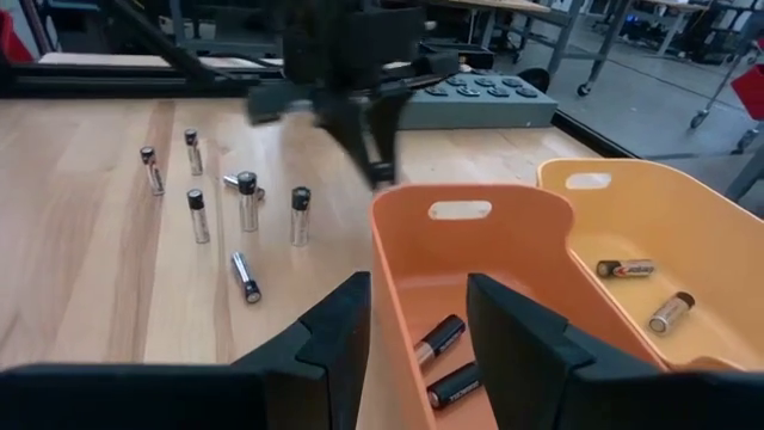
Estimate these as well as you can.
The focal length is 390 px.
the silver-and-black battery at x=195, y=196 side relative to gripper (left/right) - left
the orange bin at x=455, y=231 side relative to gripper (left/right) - right
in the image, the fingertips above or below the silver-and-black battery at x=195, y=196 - below
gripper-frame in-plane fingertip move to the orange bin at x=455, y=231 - right: 4 cm, then down: 5 cm
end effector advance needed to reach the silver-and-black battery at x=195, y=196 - 17 cm
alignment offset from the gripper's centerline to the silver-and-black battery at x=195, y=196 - left: 15 cm, then down: 3 cm
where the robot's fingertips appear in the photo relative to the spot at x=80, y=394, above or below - above
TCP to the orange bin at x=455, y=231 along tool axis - 16 cm
